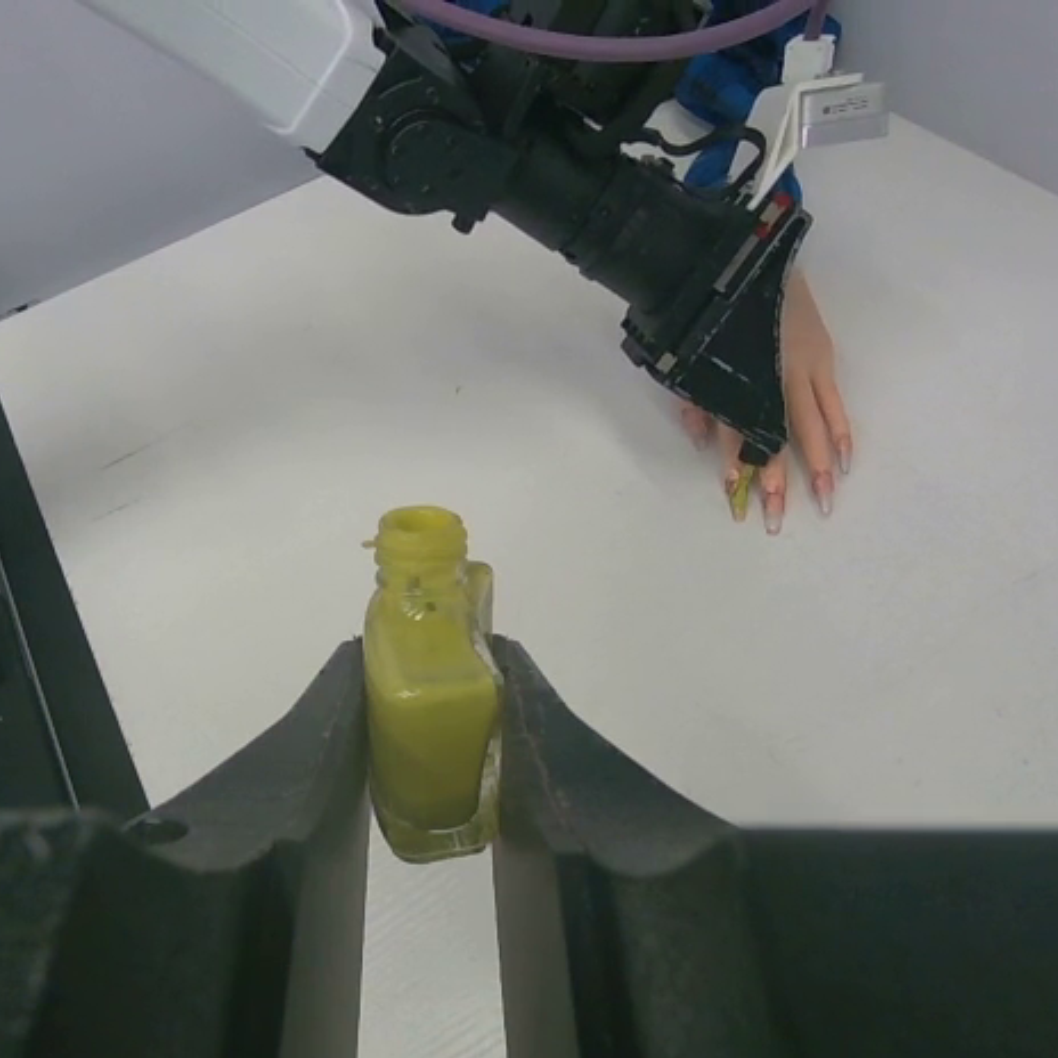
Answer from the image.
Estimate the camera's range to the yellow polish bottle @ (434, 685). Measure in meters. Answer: Around 0.111 m.
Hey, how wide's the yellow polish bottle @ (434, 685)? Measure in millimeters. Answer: My estimate is 17 mm.
